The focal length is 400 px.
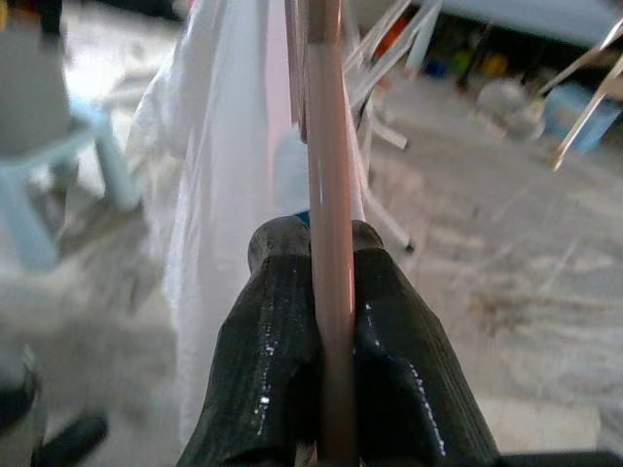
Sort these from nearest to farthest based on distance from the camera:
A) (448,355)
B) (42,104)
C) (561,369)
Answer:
(448,355) → (42,104) → (561,369)

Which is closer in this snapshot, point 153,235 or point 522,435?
point 522,435

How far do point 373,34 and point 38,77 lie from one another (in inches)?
26.98

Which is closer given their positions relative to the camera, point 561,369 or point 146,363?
point 146,363

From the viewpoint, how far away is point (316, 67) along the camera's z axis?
64 millimetres

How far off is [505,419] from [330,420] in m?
1.060

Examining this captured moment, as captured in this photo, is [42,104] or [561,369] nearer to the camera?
[42,104]

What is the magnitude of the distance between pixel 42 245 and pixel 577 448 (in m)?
1.340

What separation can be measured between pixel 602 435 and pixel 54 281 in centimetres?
136.3

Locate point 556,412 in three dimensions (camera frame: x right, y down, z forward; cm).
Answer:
(59.3, 44.1, 96.4)

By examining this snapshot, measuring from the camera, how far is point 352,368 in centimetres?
6.1

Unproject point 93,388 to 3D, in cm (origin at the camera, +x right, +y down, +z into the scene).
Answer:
(-46.1, 33.8, 84.6)

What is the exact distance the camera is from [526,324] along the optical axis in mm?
1123

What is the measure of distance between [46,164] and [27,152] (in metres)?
0.047

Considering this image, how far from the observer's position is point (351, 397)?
0.061m

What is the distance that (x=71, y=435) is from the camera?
770mm

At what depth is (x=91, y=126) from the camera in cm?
94.7

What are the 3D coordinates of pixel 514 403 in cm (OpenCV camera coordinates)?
(48.8, 41.7, 95.6)

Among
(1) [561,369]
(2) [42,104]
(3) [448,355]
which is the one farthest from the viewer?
(1) [561,369]

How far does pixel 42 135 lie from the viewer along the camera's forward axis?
0.860 metres

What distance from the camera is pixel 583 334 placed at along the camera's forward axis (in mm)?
1142

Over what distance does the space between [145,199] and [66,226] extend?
0.217 m

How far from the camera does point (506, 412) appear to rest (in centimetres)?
93.8
